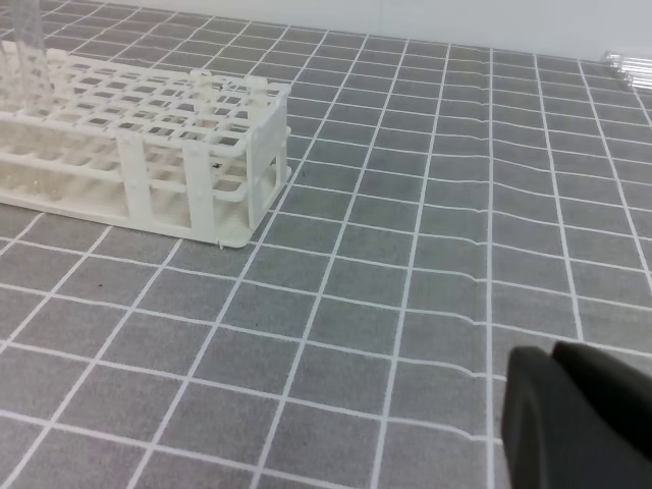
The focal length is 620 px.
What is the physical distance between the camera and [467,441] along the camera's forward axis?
0.904 feet

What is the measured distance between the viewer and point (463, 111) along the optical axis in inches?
22.65

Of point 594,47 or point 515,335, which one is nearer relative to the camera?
point 515,335

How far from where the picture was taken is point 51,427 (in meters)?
0.272

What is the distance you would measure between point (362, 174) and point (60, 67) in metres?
0.226

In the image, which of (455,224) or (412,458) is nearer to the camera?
(412,458)

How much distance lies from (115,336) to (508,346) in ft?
0.667

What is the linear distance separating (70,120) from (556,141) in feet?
1.277

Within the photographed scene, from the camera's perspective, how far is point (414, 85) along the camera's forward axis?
622 mm

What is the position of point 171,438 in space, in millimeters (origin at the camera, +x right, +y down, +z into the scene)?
(-62, 76, 270)

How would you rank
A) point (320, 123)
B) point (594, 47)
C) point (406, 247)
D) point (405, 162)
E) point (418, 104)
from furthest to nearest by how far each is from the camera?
point (594, 47)
point (418, 104)
point (320, 123)
point (405, 162)
point (406, 247)

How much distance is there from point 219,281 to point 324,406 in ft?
0.352

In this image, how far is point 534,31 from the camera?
0.712 metres

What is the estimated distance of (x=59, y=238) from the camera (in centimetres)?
38.3

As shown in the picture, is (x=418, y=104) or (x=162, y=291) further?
(x=418, y=104)

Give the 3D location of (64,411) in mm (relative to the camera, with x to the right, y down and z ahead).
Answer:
(-112, 67, 279)

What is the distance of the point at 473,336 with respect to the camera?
0.330m

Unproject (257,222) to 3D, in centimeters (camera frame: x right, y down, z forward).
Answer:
(-3.7, -2.5, 39.8)

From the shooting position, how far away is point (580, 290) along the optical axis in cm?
36.7

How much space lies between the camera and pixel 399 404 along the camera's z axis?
0.952 feet

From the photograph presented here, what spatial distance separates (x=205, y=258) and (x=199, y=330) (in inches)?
2.51

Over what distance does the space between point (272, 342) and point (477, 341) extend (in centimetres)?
10.8

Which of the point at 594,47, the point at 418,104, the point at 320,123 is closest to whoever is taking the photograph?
the point at 320,123
